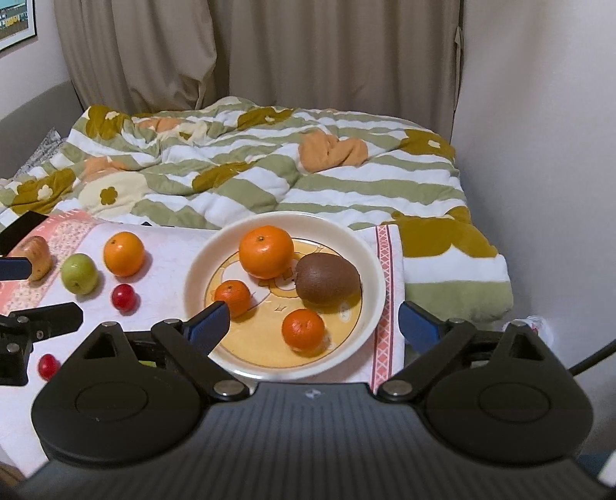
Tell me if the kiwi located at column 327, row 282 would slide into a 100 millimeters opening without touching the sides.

Yes.

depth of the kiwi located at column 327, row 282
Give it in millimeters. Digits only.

259

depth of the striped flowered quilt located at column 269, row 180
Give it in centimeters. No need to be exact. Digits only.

73

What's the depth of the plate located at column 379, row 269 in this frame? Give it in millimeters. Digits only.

277

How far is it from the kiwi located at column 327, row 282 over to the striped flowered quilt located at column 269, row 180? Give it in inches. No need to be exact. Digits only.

20

